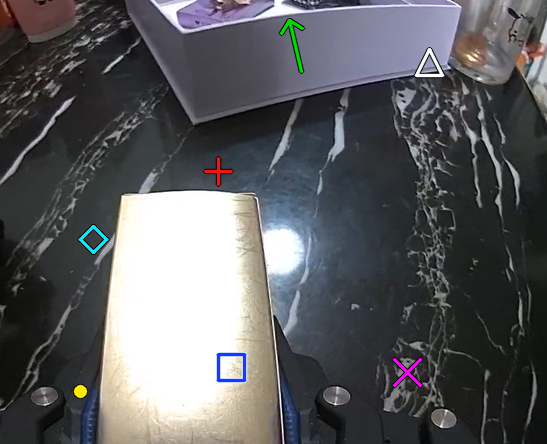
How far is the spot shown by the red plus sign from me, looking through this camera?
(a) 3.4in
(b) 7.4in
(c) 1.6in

b

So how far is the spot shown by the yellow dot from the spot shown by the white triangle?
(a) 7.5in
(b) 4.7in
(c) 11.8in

c

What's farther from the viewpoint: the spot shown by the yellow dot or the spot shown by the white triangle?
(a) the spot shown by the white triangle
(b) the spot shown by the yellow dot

a

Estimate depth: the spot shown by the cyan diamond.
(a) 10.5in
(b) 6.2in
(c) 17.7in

b

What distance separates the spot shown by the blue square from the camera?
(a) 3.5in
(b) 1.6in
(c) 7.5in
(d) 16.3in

a

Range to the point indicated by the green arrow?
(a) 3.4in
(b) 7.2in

b

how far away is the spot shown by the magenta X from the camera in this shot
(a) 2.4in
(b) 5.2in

b

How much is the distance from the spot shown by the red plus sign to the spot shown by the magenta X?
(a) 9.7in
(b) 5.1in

b

